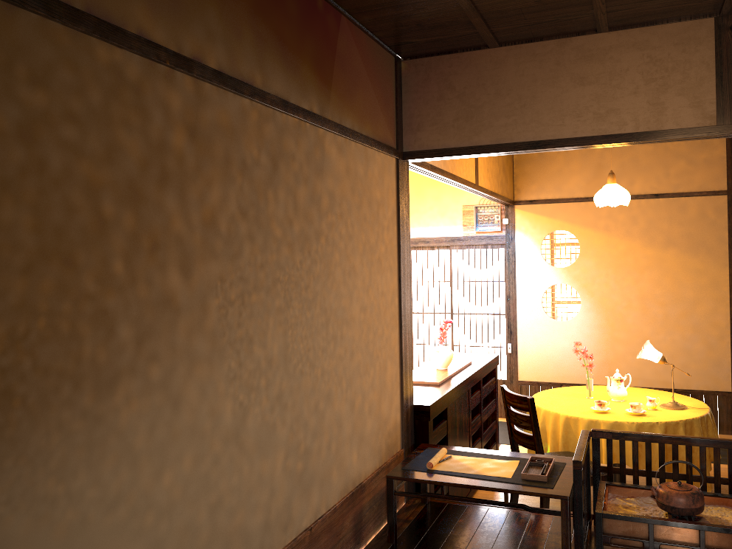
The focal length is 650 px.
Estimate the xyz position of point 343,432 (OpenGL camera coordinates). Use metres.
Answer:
(-0.10, -0.73, -3.08)

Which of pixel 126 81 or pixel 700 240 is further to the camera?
pixel 700 240

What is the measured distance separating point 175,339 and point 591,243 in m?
6.05

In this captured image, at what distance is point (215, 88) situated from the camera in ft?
7.05

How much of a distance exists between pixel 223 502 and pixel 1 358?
3.29 ft

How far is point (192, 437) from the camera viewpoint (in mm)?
2032

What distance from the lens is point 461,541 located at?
3.31 meters

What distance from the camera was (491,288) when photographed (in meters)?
9.40

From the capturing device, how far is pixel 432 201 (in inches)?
308

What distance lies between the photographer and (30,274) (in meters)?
1.49

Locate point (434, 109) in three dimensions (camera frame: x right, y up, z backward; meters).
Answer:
(0.40, 0.96, -3.78)

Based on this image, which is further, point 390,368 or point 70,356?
point 390,368

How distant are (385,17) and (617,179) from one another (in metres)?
4.66

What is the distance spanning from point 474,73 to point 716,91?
1238mm

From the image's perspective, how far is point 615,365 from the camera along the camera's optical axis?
7108 millimetres

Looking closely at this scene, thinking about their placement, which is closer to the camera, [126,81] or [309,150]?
[126,81]

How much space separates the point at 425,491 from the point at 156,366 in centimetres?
237

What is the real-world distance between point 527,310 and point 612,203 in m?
1.81

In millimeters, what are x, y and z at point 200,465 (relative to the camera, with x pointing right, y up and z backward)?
(-519, -599, -2068)

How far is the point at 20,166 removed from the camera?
1461 mm

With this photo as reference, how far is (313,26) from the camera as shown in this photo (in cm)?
281

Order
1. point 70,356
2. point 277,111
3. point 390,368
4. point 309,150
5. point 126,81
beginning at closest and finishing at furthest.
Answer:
point 70,356 → point 126,81 → point 277,111 → point 309,150 → point 390,368

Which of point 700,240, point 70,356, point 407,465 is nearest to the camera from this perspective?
point 70,356
